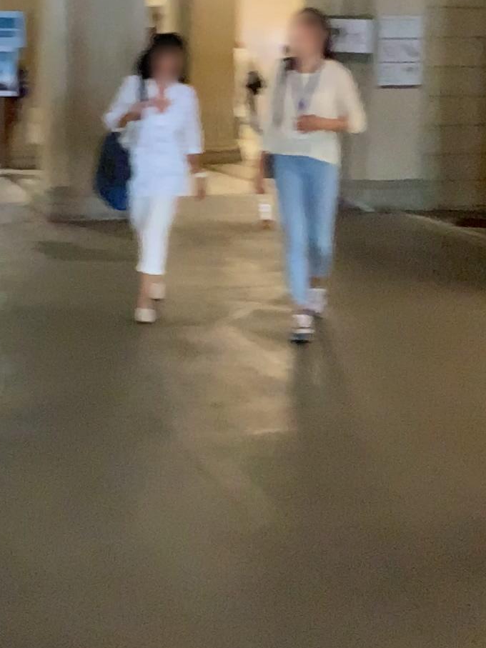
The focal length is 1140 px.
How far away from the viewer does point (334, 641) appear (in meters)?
2.94

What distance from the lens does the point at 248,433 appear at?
174 inches

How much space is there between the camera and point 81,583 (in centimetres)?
320

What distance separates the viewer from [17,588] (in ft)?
10.4

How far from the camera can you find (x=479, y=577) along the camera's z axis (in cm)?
330

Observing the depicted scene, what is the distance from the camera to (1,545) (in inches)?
135

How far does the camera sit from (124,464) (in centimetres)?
408

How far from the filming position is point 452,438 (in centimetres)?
439
